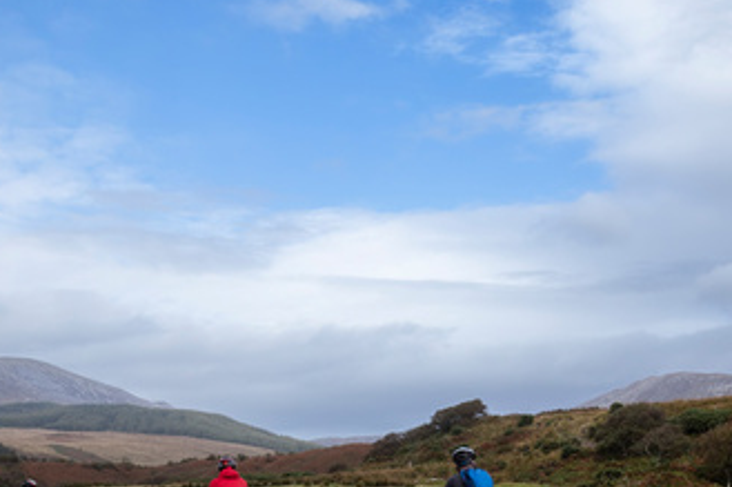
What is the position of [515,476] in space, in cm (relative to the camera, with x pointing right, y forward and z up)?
(748, 5043, -1180)

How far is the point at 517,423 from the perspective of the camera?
7064 cm

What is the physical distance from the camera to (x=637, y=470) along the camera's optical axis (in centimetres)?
4765

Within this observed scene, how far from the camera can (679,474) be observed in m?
45.5

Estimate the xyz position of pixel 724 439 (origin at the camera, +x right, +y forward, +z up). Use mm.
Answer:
(16438, 46501, -9066)

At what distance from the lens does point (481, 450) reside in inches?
2469

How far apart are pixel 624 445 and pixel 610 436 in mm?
820

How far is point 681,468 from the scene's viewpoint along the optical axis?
47.2m

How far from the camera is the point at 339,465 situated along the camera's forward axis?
252 feet

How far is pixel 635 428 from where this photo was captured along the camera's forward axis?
2122 inches

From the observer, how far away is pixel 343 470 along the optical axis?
231 feet

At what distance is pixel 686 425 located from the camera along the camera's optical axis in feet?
176

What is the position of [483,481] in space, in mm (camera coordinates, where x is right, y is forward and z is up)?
(1453, 12368, -2953)
